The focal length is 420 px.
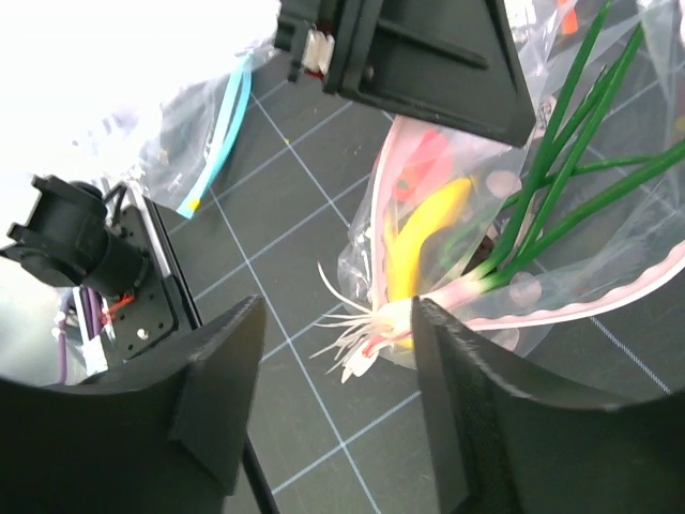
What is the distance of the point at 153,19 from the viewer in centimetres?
57.5

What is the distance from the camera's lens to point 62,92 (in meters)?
0.592

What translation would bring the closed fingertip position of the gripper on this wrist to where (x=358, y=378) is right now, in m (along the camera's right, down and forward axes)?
(0.015, 0.085, 0.204)

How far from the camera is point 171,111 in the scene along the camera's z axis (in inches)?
21.23

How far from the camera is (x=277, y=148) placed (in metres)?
0.499

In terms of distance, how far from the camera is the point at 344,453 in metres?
0.332

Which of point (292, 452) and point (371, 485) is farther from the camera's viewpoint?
point (292, 452)

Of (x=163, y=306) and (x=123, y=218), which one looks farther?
(x=123, y=218)

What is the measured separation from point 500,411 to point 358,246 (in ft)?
1.107

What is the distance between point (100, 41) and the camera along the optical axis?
0.569 meters

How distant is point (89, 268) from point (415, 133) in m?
0.364

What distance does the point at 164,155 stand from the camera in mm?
508

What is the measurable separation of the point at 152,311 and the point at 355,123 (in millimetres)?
302

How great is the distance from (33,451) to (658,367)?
13.98 inches

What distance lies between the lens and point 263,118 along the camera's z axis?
528 millimetres

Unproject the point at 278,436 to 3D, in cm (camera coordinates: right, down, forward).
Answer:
(-5.6, 15.3, 35.5)

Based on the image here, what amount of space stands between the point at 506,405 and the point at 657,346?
304 millimetres

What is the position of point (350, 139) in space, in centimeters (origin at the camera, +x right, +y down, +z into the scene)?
(0.7, -13.0, 46.6)

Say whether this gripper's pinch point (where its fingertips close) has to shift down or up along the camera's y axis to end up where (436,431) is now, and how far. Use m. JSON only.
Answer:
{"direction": "down", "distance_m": 0.030}

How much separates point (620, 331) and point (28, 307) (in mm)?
646

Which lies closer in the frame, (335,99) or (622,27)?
(622,27)

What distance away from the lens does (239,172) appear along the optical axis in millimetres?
502

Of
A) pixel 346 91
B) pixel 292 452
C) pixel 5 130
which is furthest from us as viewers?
pixel 5 130

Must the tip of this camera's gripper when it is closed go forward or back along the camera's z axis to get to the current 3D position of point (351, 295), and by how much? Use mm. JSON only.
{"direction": "forward", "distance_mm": 237}

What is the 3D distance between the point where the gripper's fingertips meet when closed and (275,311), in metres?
0.268

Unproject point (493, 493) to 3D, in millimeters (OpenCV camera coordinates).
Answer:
(27, 42, 74)

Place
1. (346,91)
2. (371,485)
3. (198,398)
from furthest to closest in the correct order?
(371,485), (346,91), (198,398)
